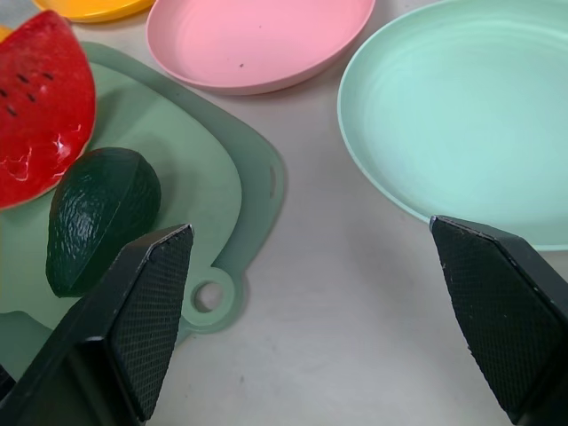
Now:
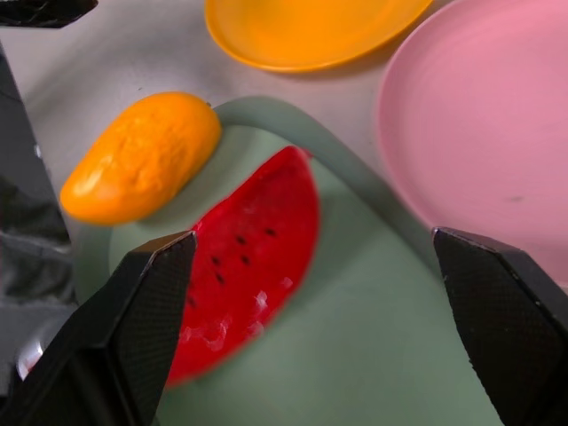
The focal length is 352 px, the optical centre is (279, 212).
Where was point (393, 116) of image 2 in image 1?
[168, 33]
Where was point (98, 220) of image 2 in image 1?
out of view
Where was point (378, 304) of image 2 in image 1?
[153, 144]
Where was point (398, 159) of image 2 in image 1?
[170, 56]
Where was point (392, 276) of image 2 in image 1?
[163, 125]
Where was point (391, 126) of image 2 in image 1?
[166, 38]
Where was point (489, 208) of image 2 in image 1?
[229, 73]
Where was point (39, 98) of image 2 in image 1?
out of view
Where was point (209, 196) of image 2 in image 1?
hidden
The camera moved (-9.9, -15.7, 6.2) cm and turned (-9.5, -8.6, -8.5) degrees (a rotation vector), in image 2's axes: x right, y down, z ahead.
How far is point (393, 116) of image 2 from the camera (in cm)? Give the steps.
In image 1: (168, 33)
Lens distortion: small
Without the rotation = (168, 33) rotated by (9.5, 8.6, 8.5) degrees = (249, -53)
Shift in y = -53 - 116 = -169 px
Pixels from centre = -53 - 212 = -265 px
Depth = (focal length · move down - pixels from centre · move ahead) / shift = (352 · (-15.7) - (-265) · 6.2) / (-169) = (-5526.4 - (-1643)) / (-169) = -3883.4 / (-169) = 23.0 cm
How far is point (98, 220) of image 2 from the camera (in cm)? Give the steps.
In image 1: out of view, so can't triangulate
Depth ≈ 21.7 cm
